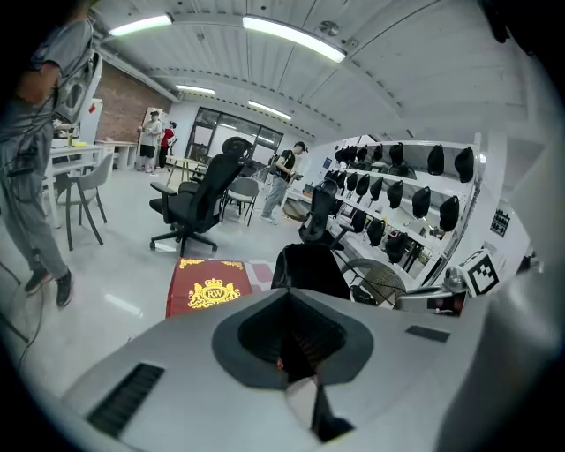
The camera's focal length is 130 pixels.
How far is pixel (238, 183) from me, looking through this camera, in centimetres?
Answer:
About 175.4 cm.
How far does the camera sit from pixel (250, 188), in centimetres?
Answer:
About 185.9 cm.
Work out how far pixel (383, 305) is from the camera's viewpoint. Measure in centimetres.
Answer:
About 81.0 cm.
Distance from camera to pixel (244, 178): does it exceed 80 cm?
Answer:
Yes.
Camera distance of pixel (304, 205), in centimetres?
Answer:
About 467.0 cm.
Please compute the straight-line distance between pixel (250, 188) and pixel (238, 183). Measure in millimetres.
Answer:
About 183 mm.
